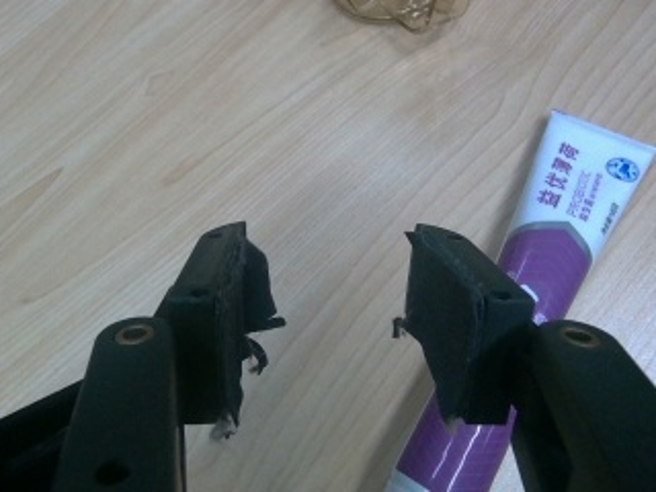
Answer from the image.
the tube near (540, 255) camera range ... 17.6 cm
the point at (33, 33) distance from viewpoint ... 27.2 cm
the point at (402, 56)–the tube near (540, 255) distance ... 13.2 cm
viewer distance to the point at (552, 62) ... 23.6 cm
